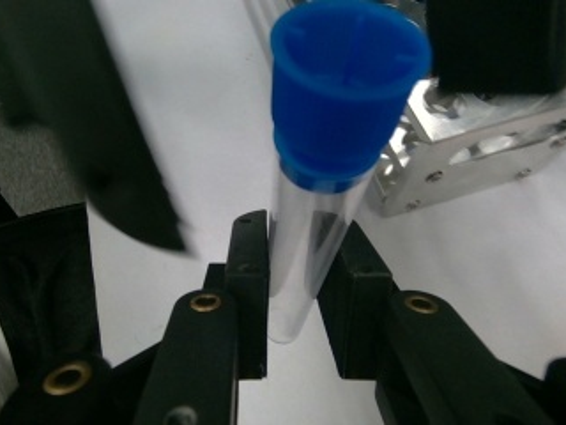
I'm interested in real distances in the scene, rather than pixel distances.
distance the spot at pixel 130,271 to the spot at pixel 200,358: 17.6 centimetres.
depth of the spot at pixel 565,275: 21.8 centimetres.
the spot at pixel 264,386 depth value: 19.0 centimetres.
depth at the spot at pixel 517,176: 23.7 centimetres.
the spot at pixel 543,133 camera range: 20.2 centimetres.
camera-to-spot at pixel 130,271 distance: 21.3 centimetres.
